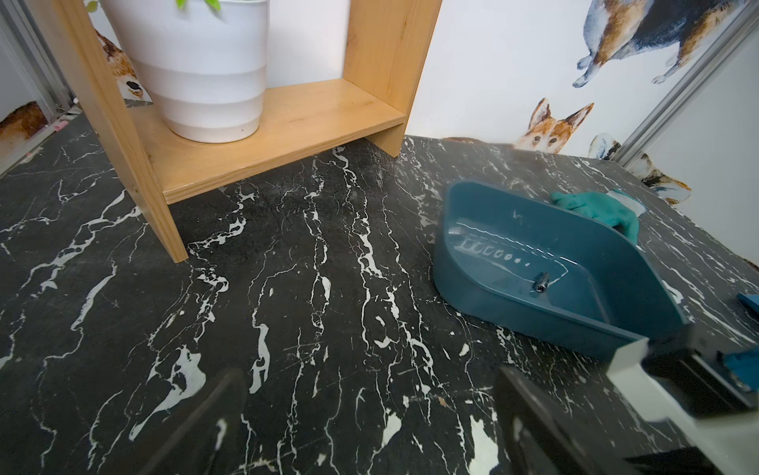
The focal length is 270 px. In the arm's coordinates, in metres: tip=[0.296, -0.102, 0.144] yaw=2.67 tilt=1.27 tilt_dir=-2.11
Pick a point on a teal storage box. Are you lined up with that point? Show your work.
Teal storage box: at (507, 238)
Where the gripper would land if it went straight down: (331, 450)
Offset right in the image ~ 0.223 m
Offset up in the image ~ 0.226 m
Image right, in the arm's axes = (cos(yaw), sin(yaw)) = (cos(2.67), sin(2.67)) = (-0.891, 0.454)
Image up, in the arm's axes = (-sin(yaw), cos(yaw)) = (-0.454, -0.891)
Move = offset right * image right + offset up * image up = 0.223 * (-0.891, 0.454) + 0.226 * (-0.454, -0.891) = (-0.301, -0.100) m
Goal = tip + move = (0.296, -0.102) + (-0.301, -0.100) = (-0.005, -0.202) m
Length of the move = sqrt((-0.301)**2 + (-0.100)**2) = 0.317 m
Lined up (within 0.02 m)? 0.317 >= 0.02, so no
